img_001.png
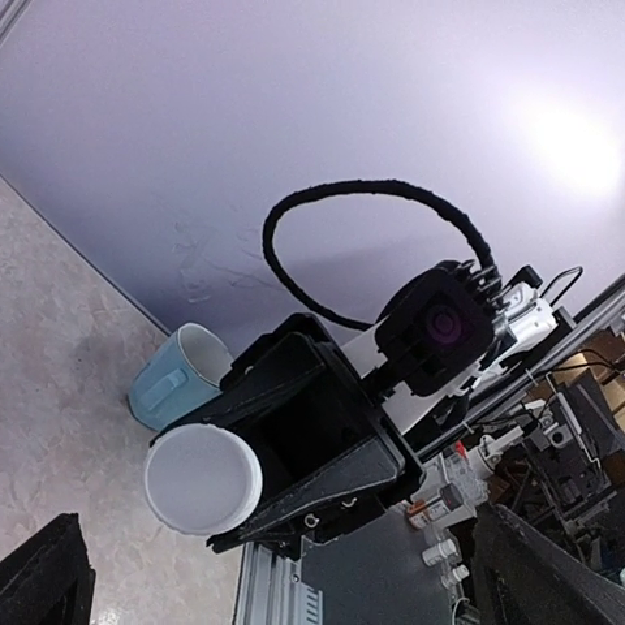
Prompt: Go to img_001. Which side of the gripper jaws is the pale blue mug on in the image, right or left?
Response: left

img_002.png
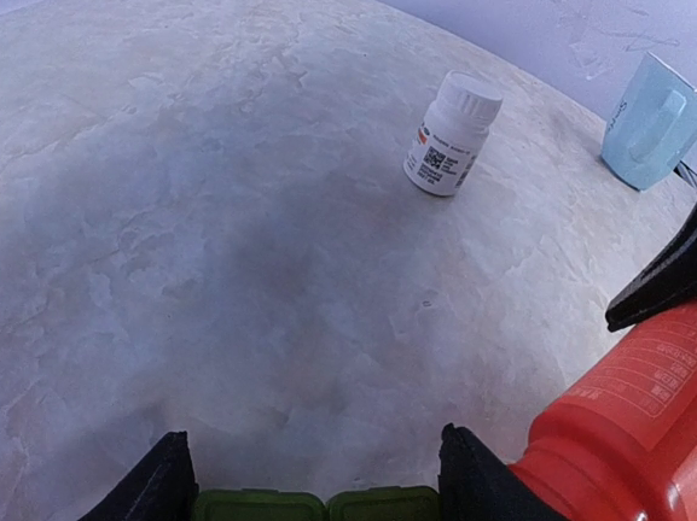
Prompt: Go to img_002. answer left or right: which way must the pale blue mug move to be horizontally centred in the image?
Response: left

